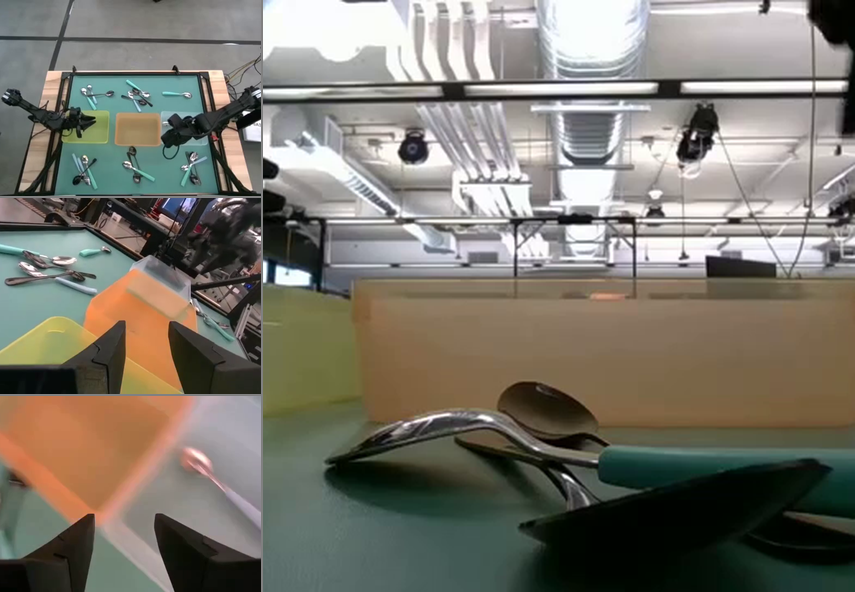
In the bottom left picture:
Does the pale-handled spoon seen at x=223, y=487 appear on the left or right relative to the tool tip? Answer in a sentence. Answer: Aligning the TCP with the pale-handled spoon seen at x=223, y=487 requires a shift to the right.
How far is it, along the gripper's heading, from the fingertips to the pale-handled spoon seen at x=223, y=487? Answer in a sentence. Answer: In the pointing direction, the distance still to close between the jaws and the pale-handled spoon seen at x=223, y=487 is 4.4 inches.
